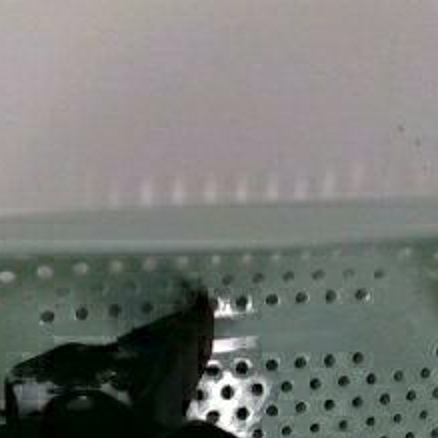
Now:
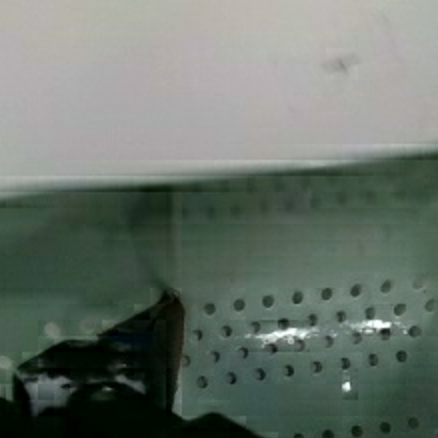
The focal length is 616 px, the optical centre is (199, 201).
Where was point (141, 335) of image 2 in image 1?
on the gripper
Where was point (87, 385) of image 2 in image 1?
on the gripper
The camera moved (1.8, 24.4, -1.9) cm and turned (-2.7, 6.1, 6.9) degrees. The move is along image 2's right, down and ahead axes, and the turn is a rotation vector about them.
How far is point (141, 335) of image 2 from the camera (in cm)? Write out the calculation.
Same point in image 1: it moves with the camera, so can't triangulate
Estimated depth ≈ 12.8 cm
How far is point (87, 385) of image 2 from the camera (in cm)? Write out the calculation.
Same point in image 1: it moves with the camera, so can't triangulate
Estimated depth ≈ 10.6 cm
